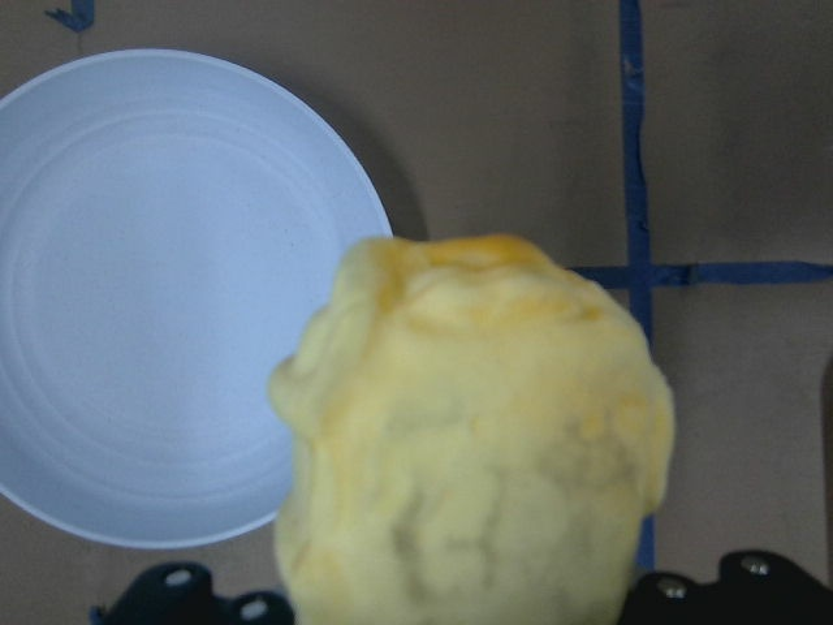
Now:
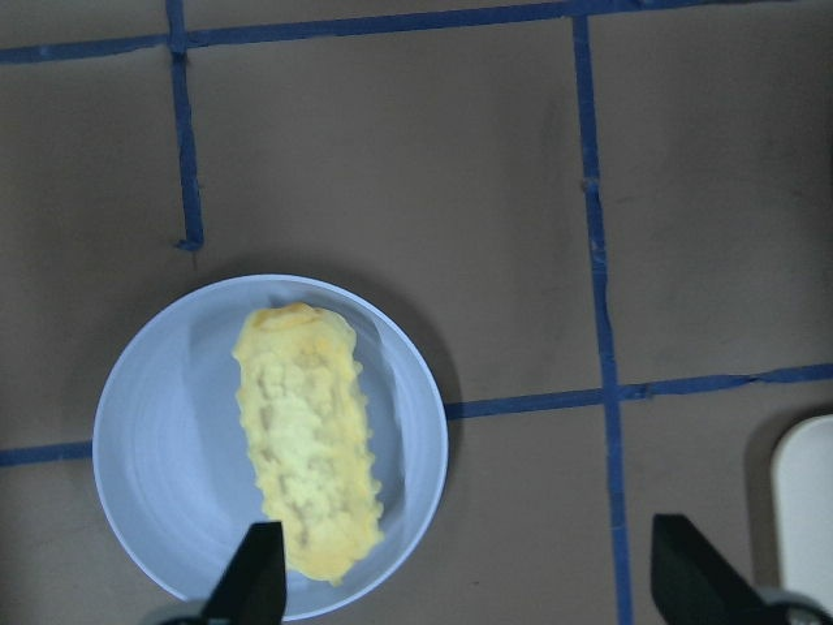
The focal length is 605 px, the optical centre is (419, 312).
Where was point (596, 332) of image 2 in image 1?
[624, 187]
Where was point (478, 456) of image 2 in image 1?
hidden
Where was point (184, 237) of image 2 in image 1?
[67, 9]
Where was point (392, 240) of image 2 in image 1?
[348, 37]
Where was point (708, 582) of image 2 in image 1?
on the gripper
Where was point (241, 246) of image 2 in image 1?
[141, 31]
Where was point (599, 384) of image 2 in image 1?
[624, 261]
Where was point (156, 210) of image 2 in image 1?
out of view
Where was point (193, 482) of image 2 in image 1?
[49, 349]
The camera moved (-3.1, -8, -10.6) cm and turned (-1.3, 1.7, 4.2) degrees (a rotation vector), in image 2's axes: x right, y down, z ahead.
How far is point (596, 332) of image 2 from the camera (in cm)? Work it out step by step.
Same point in image 1: (624, 187)
Lens distortion: small
Without the rotation = (624, 187) rotated by (1.3, -1.7, -4.2) degrees = (595, 160)
Disparity in y = 160 - 332 = -172 px
Pixels from centre = 160 - 312 = -152 px
Depth = (focal length * move down - pixels from centre * move ahead) / disparity = (605 * (-8) - (-152) * (-10.6)) / (-172) = (-4840 - 1611.2) / (-172) = -6451.2 / (-172) = 37.5 cm
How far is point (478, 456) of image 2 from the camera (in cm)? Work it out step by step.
Same point in image 1: hidden, so can't triangulate
Depth ≈ 37.5 cm
